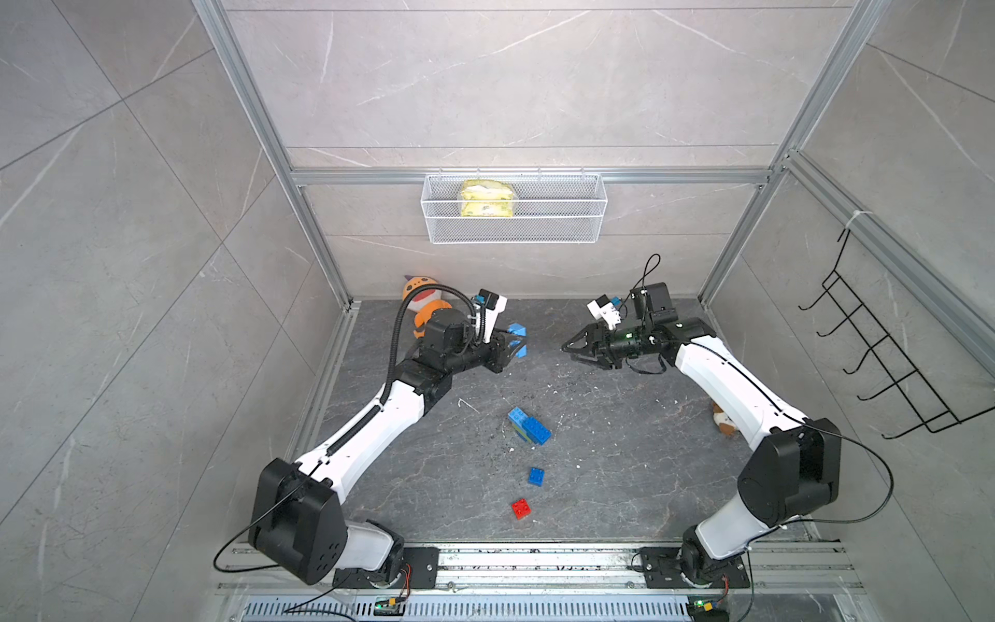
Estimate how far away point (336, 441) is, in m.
0.472
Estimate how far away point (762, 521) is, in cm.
48.0
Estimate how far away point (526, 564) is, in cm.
76.7
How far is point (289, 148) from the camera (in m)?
0.901
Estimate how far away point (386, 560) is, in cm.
64.3
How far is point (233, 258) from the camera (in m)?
0.772
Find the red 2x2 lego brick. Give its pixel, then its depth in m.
(521, 508), 0.812 m
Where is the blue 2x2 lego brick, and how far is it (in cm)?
(536, 477), 84.9 cm
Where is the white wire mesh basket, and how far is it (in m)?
(478, 209), 0.883 m
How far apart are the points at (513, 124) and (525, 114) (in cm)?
3.3
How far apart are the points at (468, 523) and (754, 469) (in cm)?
57.1
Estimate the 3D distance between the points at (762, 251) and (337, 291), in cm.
124.7
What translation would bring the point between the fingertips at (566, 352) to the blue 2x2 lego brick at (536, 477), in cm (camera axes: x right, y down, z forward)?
-5.9, 28.4, 5.2
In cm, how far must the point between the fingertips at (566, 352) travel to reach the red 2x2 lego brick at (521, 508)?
35.0
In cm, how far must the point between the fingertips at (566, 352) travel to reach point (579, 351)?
5.8
